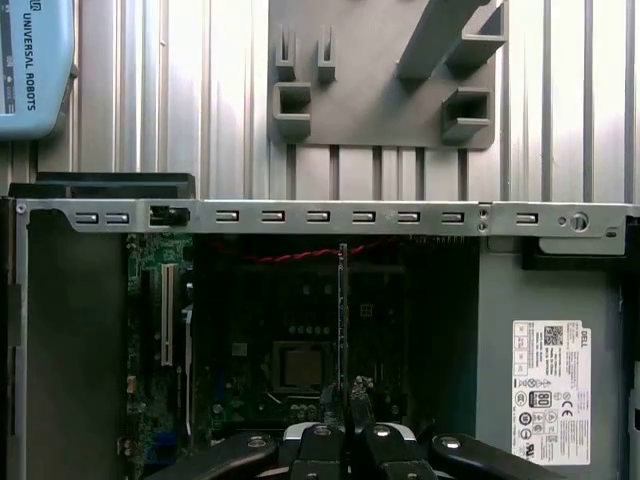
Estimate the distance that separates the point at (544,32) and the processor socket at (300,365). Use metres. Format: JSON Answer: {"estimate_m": 0.379}
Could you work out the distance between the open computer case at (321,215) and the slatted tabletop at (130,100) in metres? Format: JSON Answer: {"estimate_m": 0.268}
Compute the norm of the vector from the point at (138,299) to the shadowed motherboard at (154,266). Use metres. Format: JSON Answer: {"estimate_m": 0.032}
